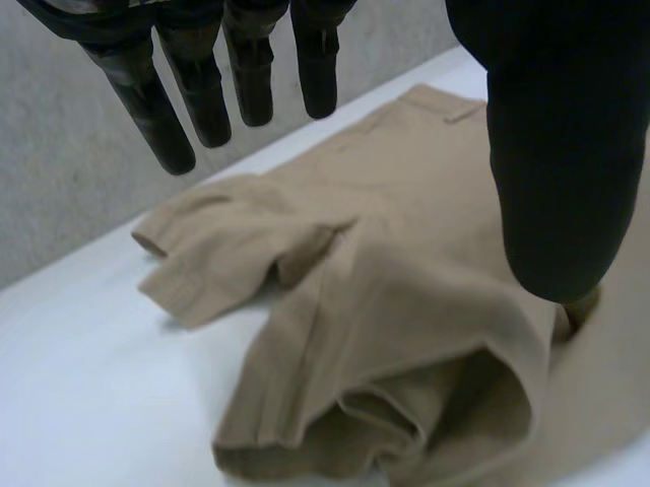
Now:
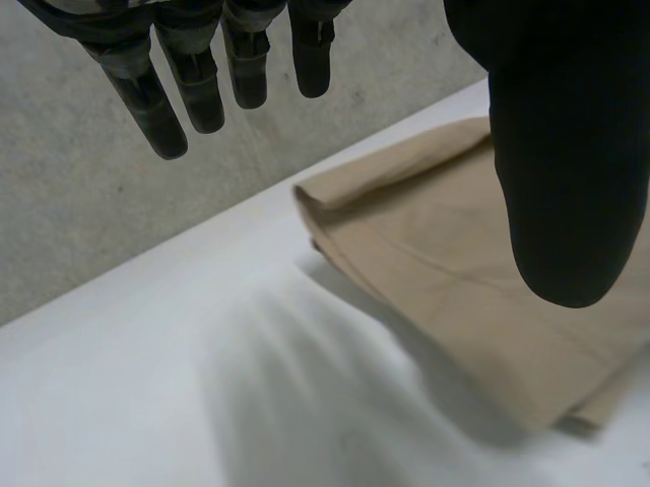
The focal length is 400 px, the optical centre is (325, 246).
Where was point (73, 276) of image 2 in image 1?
[34, 260]
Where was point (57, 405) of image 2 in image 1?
[29, 369]
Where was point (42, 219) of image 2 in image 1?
[0, 208]
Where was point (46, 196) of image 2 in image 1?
[2, 186]
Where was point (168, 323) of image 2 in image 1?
[125, 296]
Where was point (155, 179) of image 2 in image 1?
[108, 168]
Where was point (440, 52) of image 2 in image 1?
[372, 44]
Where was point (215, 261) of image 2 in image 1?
hidden
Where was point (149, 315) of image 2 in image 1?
[109, 290]
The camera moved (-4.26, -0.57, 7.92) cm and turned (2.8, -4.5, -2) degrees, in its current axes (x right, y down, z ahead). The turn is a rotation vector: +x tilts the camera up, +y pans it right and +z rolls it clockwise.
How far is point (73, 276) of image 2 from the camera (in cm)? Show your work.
In image 1: (34, 260)
Lens distortion: small
Without the rotation = (34, 260) rotated by (-2.8, 4.5, 2) degrees = (78, 269)
Shift in y = 269 - 276 = -7 px, too small to triangulate
Estimated depth ~ 58.3 cm
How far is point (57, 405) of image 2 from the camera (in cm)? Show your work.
In image 1: (29, 369)
Lens distortion: small
Without the rotation = (29, 369) rotated by (-2.8, 4.5, 2) degrees = (67, 374)
Shift in y = 374 - 405 = -31 px
Pixels from centre = 374 - 246 = 128 px
Depth = (focal length * move down - pixels from centre * move ahead) / shift = (400 * (-0.57) - 128 * 7.92) / (-31) = (-228 - 1013.76) / (-31) = -1241.76 / (-31) = 40.1 cm
